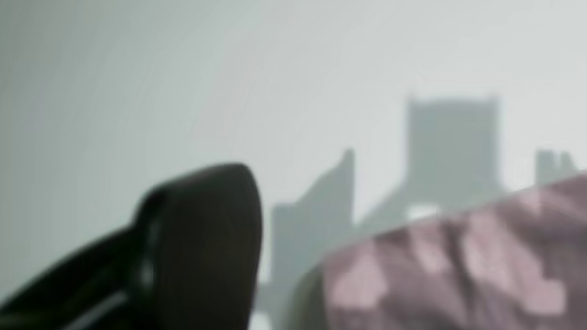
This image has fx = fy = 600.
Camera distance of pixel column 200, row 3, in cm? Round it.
About 32 cm.
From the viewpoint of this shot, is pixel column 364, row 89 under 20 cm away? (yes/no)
No
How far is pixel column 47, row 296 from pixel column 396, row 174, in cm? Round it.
~18 cm
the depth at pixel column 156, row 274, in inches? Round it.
It's about 3 in away.
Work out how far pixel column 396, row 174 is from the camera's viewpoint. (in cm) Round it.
Approximately 24 cm.
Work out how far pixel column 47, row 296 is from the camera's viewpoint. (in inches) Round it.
It's 3 in away.
